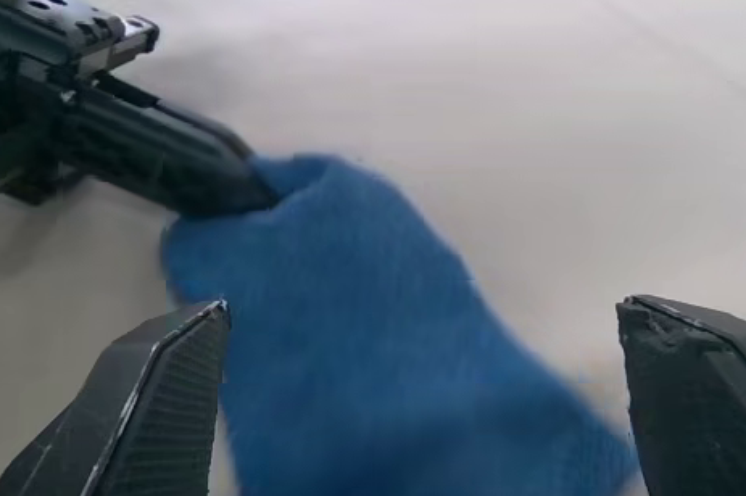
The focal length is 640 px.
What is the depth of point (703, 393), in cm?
7.4
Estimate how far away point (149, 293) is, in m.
0.191
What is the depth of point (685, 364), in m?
0.079
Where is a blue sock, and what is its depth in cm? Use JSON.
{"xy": [431, 483], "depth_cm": 14.6}
